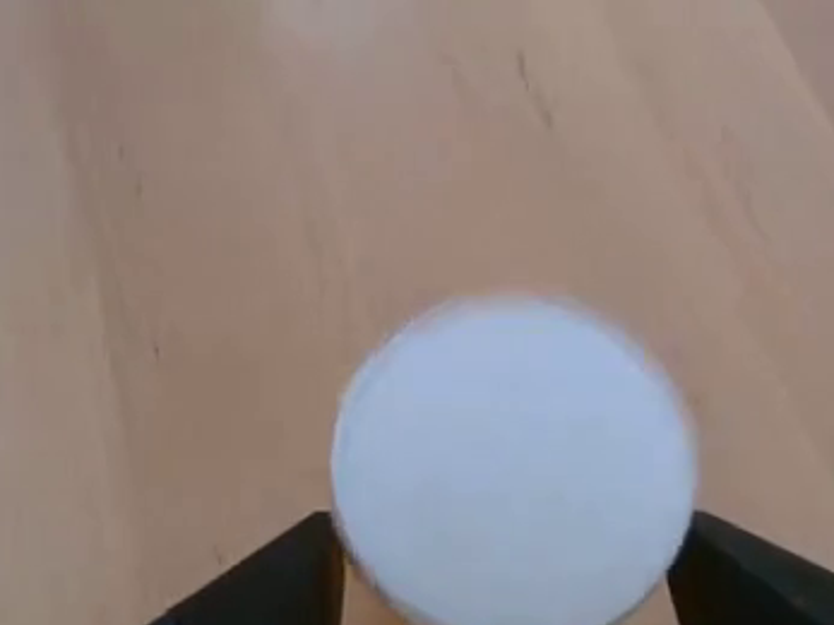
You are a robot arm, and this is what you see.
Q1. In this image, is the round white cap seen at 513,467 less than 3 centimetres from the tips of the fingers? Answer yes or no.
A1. yes

